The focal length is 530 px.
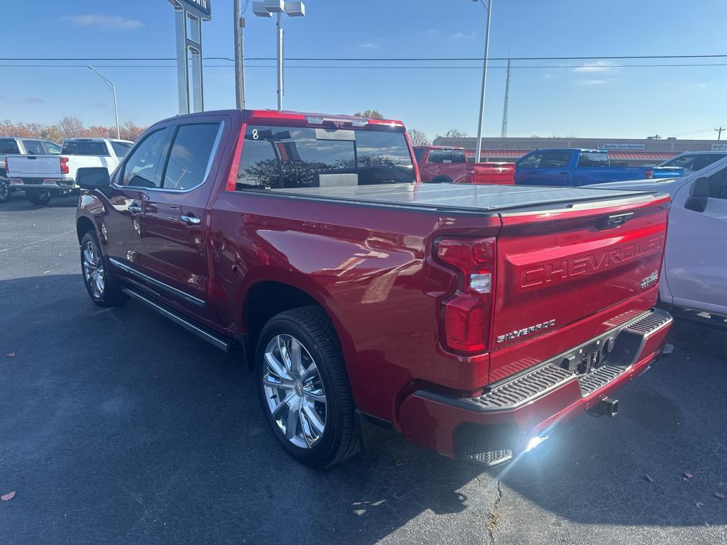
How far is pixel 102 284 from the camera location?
5.87 metres

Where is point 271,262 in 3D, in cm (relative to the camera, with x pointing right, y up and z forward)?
(-52, 6, 300)

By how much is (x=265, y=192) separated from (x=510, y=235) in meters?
1.68

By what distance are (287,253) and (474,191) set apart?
1.30 meters

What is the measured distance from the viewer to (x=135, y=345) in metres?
4.98

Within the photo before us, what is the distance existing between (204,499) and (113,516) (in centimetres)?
44

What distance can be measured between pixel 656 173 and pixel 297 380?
11.0 meters

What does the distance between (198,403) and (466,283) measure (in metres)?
2.58

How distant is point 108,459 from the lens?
317 cm

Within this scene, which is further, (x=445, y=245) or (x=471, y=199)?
(x=471, y=199)

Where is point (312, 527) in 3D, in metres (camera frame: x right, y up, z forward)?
(-0.25, -1.26, 2.63)

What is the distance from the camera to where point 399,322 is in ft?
7.61

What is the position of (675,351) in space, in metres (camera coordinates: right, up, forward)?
(2.90, -0.74, 4.94)

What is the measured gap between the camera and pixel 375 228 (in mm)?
2404

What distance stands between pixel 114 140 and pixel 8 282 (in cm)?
1263

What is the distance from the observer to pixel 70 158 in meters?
15.5

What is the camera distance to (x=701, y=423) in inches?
145

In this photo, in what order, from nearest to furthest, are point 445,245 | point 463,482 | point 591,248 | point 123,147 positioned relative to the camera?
point 445,245
point 591,248
point 463,482
point 123,147

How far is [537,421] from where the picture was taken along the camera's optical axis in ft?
7.53

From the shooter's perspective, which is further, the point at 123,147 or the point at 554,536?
the point at 123,147

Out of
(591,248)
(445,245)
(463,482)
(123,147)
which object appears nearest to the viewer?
(445,245)

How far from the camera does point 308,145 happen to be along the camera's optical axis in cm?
416

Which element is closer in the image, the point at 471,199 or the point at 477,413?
the point at 477,413
